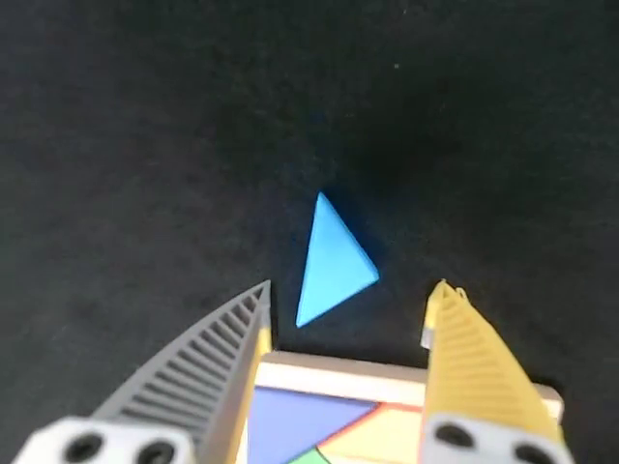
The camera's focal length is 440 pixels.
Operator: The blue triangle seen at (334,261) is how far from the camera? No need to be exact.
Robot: I'd say 143 millimetres.
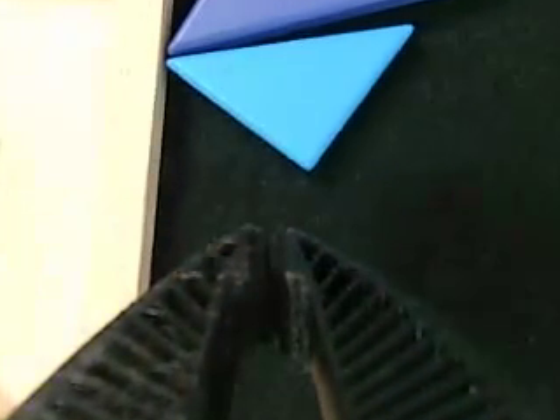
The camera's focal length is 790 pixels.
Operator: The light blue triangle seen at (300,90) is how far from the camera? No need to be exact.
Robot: I'd say 154 millimetres.
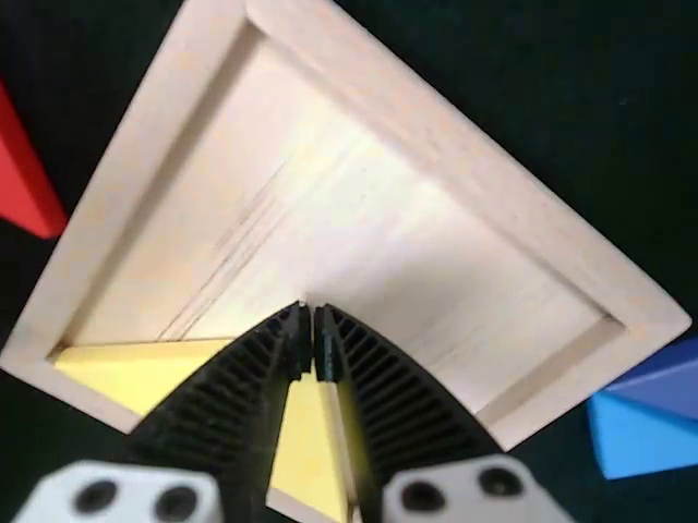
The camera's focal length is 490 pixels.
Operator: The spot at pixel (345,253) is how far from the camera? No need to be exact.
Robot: I'd say 121 millimetres.
